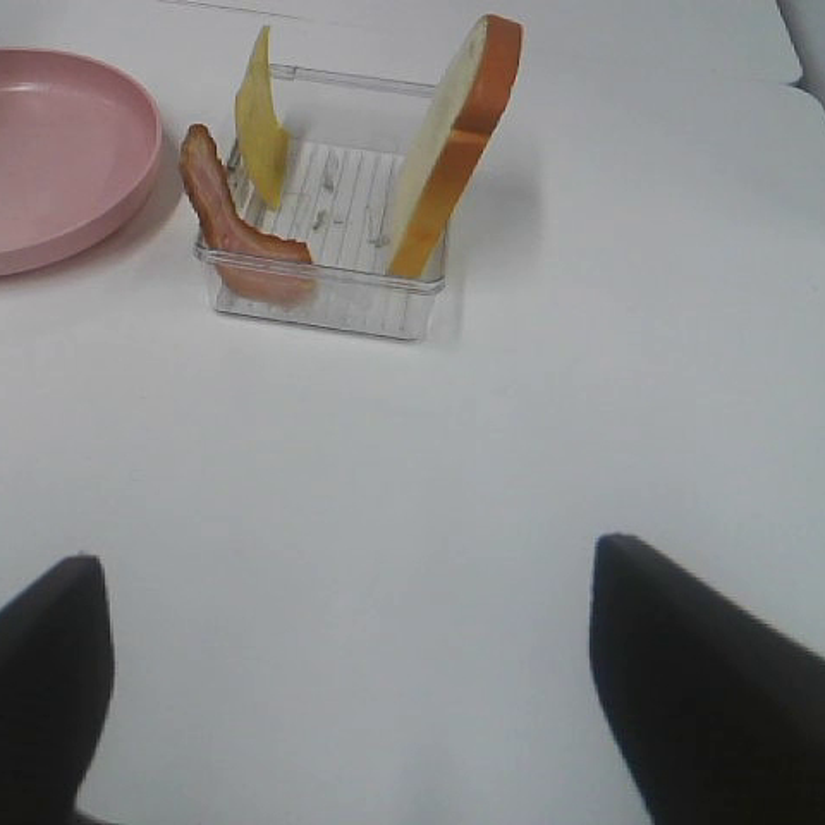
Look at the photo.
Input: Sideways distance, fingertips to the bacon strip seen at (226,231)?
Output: Left: 52 mm
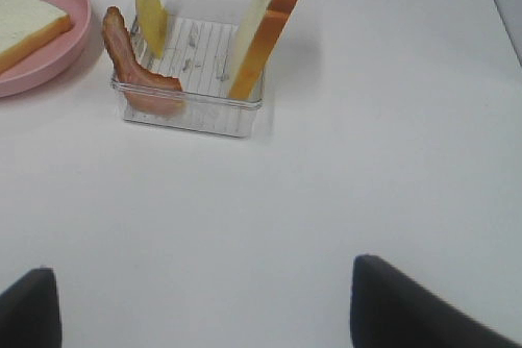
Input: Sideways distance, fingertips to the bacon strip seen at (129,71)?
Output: Left: 52 mm
